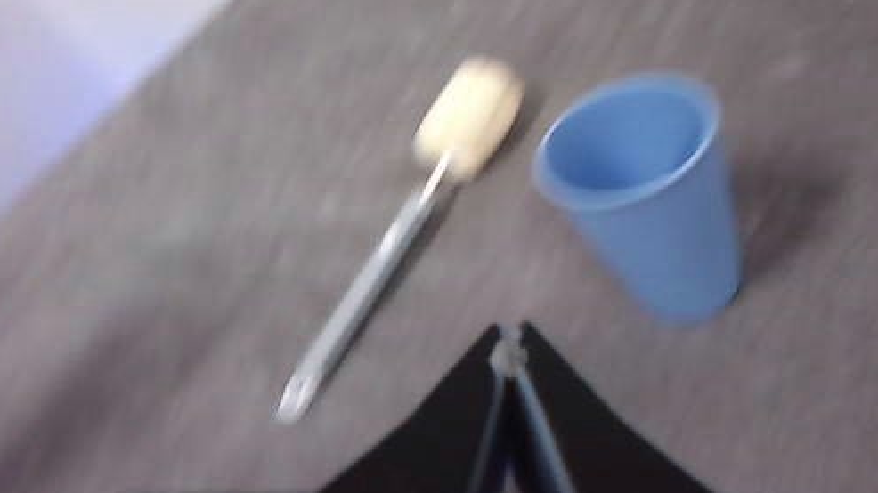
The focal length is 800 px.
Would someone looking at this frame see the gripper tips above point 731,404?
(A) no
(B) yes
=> B
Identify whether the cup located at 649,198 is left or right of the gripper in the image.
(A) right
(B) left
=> A
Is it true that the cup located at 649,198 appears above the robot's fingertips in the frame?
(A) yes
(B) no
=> A
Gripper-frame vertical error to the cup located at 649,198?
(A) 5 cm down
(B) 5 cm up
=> A
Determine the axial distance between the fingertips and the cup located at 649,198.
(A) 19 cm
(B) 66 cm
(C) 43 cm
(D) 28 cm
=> A
